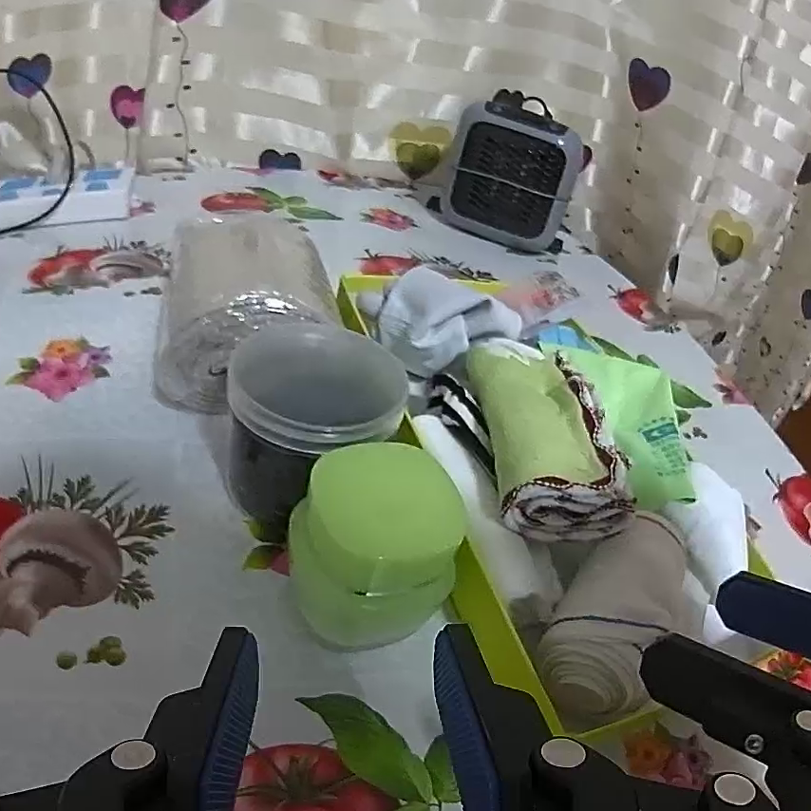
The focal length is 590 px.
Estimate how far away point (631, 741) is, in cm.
19.5
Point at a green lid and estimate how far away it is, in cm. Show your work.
Location: (387, 512)
Opposite edges: (308, 528), (463, 504)
Size in pixels = sqrt((463 - 308)**2 + (528 - 504)**2) = 157 px
Real size ~ 5.0 cm
Depth = focal length * real size / size in pixels = 590 * 5.0 / 157 = 18.8 cm
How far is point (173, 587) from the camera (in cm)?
21.5
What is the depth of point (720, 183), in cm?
52.7
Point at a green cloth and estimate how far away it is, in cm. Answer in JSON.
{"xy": [635, 397], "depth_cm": 27.5}
